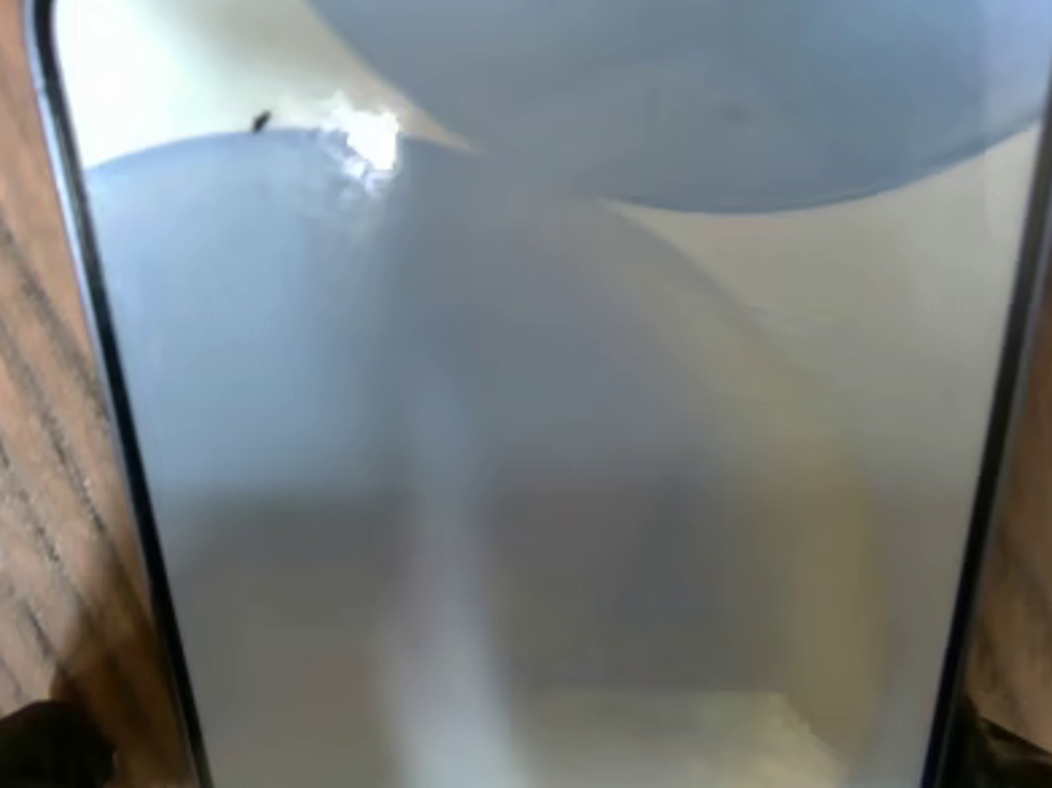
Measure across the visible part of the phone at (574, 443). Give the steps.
Actual size ~ 8.3 cm
Edge pixels: (119, 443), (1004, 443)
Size in the image = 1004 - 119 = 885 px
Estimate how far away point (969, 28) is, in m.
0.067
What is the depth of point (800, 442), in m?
0.078
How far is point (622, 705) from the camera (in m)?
0.087
